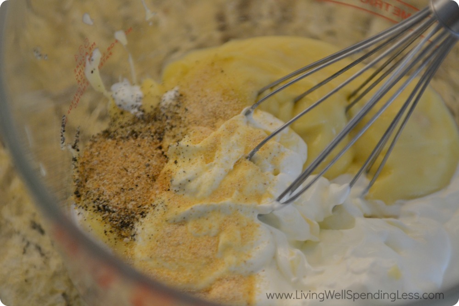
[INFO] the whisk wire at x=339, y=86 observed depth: 28.0cm
